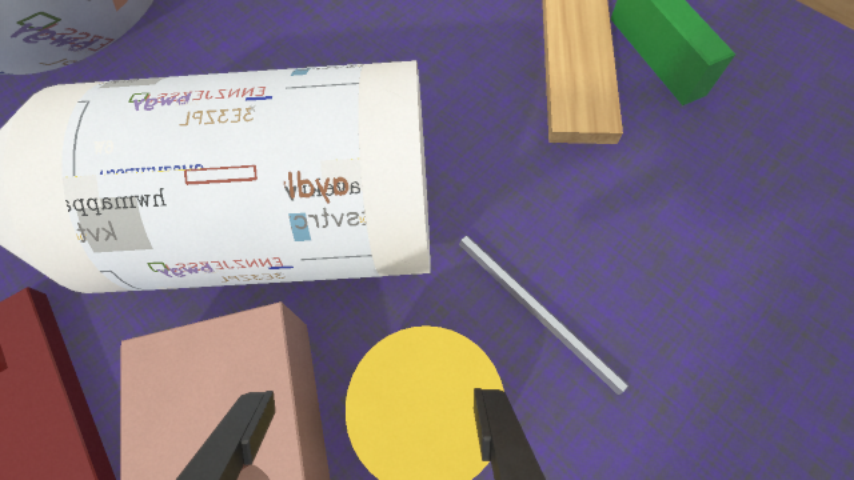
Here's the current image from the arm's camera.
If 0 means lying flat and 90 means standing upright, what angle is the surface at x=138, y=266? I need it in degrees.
Approximately 72°
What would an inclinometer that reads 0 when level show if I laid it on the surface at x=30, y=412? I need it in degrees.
Approximately 0°
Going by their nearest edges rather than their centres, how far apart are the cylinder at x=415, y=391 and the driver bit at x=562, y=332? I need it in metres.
Approximately 0.024 m
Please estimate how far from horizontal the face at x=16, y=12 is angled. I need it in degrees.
Approximately 60°
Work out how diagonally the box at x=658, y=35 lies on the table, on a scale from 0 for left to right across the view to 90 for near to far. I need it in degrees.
Approximately 66°
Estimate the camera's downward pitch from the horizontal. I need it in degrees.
Approximately 66°
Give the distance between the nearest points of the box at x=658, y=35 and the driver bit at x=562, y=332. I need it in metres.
Approximately 0.101 m
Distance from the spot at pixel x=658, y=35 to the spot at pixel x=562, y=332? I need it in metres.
Approximately 0.123 m
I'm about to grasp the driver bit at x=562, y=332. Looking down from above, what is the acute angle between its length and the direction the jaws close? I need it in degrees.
Approximately 48°
